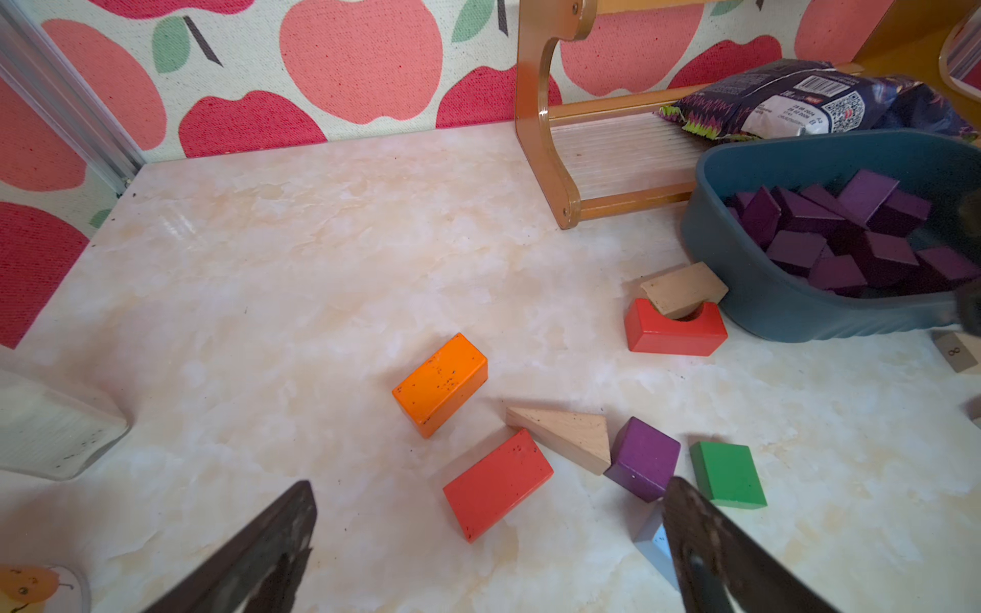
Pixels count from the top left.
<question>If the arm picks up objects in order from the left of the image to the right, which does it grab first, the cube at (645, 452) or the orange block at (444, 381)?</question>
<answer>the orange block</answer>
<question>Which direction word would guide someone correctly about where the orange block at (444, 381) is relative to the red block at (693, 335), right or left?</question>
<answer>left</answer>
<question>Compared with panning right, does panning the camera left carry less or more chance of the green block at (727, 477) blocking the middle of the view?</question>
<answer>less</answer>
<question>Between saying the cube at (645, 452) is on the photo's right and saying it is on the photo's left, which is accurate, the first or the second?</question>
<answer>the first</answer>
